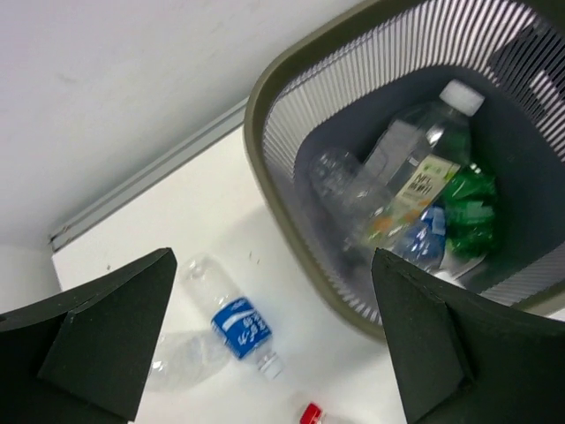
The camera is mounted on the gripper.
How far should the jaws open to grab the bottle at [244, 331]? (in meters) around 0.061 m
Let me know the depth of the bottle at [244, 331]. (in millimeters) around 474 mm
